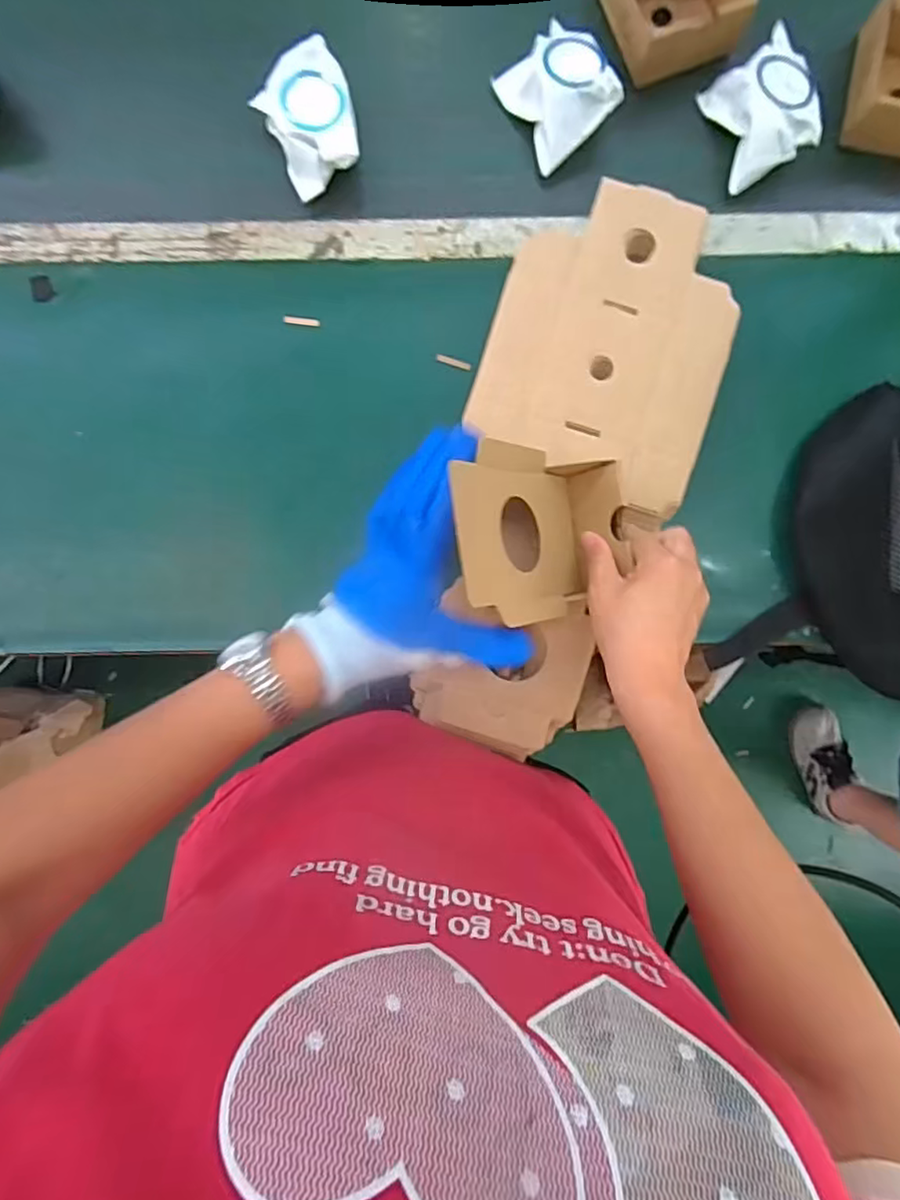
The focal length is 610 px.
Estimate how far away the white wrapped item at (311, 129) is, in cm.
54.1
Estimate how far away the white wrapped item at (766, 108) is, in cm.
55.1
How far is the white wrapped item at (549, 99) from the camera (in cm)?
54.8
